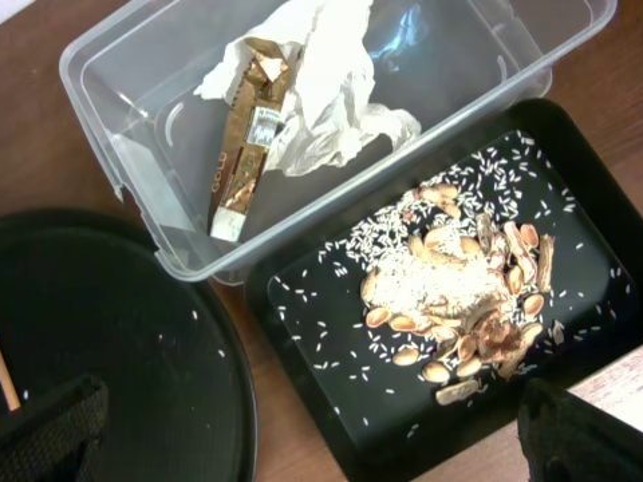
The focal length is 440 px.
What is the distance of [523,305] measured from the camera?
335 mm

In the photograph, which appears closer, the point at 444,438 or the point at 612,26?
the point at 444,438

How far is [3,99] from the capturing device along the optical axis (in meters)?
0.406

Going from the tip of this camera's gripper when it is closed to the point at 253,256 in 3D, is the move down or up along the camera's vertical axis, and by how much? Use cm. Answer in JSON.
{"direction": "up", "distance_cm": 2.4}

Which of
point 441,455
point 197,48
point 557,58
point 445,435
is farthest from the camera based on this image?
point 197,48

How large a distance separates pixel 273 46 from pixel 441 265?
219 mm

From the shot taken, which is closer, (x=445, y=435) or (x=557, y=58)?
(x=557, y=58)

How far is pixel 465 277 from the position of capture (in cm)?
34.1

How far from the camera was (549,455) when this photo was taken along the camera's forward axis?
0.084 m

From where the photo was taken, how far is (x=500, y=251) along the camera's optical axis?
1.120 ft

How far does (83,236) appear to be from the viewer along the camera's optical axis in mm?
376

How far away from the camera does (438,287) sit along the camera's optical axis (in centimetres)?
34.2

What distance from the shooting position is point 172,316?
0.362 metres

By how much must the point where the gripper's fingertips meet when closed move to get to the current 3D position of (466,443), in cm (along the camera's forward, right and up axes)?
(21.1, 10.4, -10.8)

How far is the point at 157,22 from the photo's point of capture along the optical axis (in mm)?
304

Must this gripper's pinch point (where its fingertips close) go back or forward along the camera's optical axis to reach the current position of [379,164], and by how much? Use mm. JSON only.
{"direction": "forward", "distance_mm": 170}

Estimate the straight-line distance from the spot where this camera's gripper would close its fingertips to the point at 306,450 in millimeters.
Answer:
283

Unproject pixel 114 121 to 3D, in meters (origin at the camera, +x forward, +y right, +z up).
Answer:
(0.313, -0.151, 0.088)

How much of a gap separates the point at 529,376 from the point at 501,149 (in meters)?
0.179

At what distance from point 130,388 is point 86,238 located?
135 millimetres

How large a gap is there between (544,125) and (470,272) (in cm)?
12.6

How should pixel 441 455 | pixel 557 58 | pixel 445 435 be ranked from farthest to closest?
1. pixel 445 435
2. pixel 441 455
3. pixel 557 58

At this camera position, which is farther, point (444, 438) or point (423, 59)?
point (423, 59)

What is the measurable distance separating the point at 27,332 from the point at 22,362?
0.026 metres

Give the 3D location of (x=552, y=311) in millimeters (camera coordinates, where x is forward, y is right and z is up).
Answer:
(336, 177, -54)

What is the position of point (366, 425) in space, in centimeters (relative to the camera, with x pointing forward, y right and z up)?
(34.2, 3.5, -14.5)

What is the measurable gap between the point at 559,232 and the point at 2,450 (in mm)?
366
